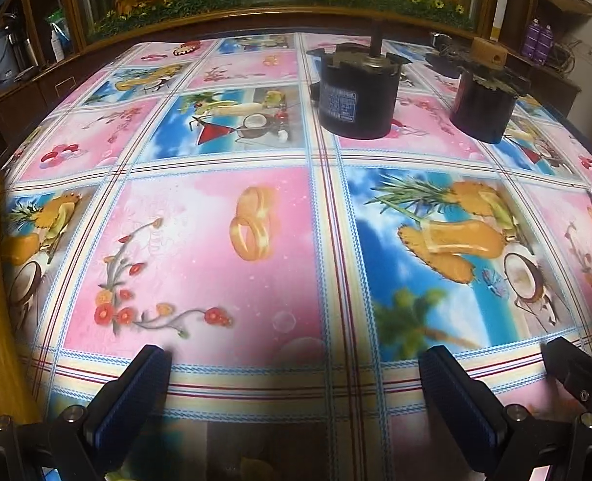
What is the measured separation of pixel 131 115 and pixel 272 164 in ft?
0.613

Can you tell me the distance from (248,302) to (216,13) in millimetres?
1266

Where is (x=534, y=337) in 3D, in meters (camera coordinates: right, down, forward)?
(0.124, 0.048, 0.114)

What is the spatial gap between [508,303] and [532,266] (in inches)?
1.56

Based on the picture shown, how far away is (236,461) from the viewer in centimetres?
8.6

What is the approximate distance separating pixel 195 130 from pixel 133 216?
0.099 meters

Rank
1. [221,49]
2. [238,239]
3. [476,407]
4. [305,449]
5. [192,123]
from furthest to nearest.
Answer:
1. [221,49]
2. [192,123]
3. [238,239]
4. [305,449]
5. [476,407]

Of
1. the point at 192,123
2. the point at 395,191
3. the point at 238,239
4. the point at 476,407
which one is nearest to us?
the point at 476,407

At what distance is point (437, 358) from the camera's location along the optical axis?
0.096m

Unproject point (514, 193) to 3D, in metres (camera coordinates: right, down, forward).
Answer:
(0.168, -0.039, 0.186)

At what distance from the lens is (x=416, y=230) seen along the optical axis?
15.9 cm

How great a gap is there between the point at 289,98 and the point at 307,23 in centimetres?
102.2

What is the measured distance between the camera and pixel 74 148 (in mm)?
230

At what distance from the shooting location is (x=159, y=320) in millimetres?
124

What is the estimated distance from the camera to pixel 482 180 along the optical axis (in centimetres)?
19.2

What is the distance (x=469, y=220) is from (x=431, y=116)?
142 millimetres

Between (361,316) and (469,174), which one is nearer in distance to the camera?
(361,316)

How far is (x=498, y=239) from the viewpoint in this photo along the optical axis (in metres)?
0.157

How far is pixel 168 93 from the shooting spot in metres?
0.292

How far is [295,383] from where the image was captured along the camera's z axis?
0.107 meters

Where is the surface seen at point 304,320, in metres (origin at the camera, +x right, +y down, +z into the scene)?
(0.003, 0.034, 0.125)

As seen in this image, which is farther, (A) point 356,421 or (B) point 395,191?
(B) point 395,191
